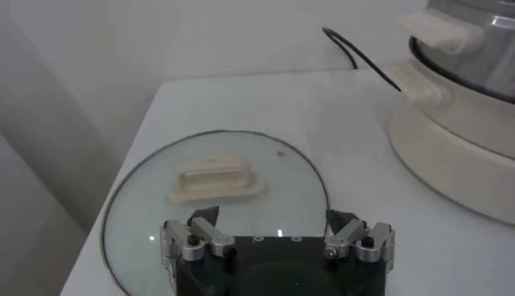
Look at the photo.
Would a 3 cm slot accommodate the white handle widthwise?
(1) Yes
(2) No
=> 2
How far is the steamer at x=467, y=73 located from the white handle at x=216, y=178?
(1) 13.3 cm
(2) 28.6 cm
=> 2
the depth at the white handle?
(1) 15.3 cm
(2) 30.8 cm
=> 2
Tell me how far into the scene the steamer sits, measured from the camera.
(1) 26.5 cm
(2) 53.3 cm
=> 1
